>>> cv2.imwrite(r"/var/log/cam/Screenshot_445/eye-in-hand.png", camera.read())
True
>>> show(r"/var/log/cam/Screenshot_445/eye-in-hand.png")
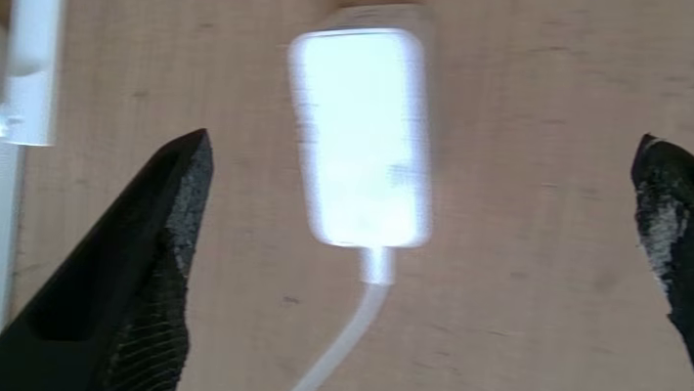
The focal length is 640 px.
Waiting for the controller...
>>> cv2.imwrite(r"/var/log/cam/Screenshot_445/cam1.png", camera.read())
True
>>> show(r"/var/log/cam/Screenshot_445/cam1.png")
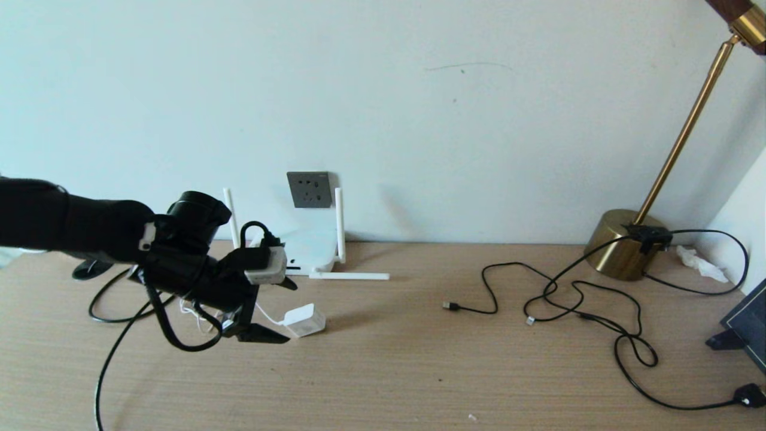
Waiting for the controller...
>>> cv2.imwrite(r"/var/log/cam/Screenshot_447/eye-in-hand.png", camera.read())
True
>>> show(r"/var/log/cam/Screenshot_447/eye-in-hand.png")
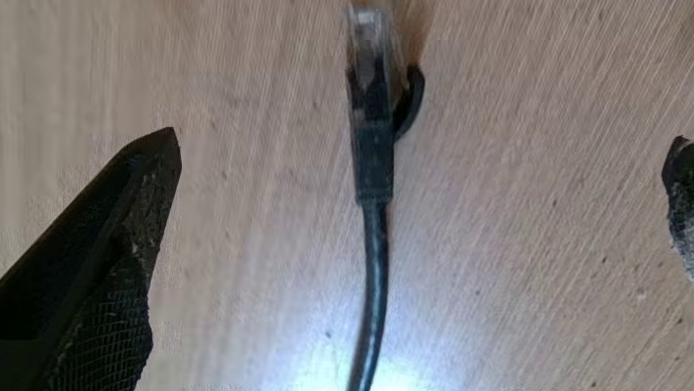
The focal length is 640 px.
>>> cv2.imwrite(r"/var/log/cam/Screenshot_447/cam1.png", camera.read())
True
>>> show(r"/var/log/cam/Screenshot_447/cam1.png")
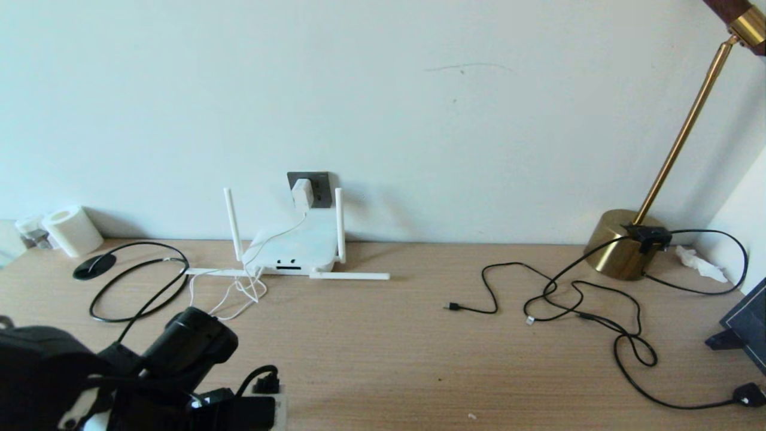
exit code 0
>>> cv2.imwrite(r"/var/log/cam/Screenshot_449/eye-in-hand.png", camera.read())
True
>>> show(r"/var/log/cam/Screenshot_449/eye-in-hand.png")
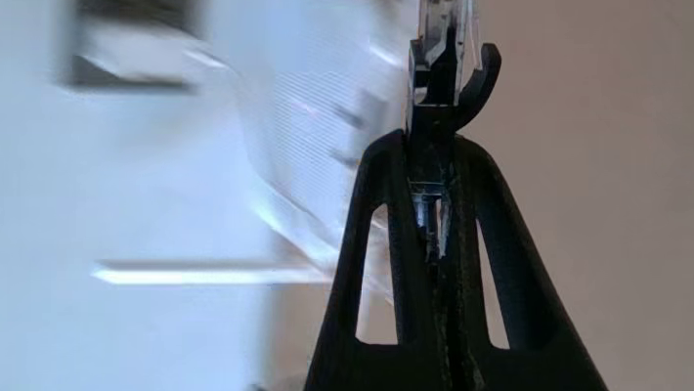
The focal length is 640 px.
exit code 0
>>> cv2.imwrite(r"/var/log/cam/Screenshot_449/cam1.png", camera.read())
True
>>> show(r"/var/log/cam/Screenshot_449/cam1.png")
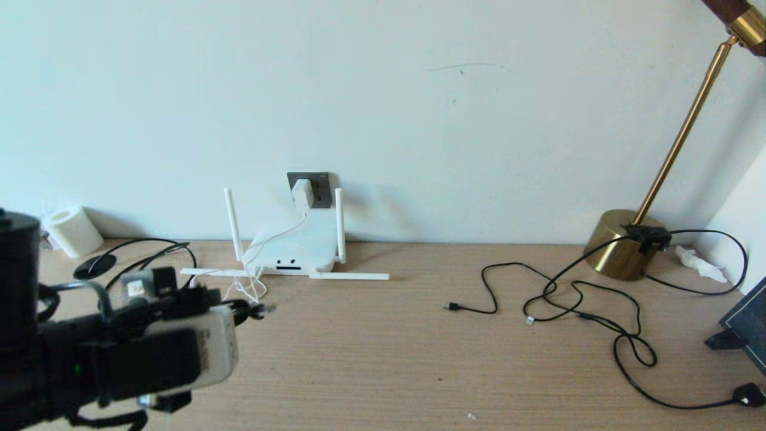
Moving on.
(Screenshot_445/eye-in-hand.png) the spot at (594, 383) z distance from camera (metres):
0.199
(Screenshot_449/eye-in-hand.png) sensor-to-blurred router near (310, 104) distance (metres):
0.444
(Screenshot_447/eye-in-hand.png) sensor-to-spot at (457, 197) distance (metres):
0.146
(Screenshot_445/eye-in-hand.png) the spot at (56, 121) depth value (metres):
0.229
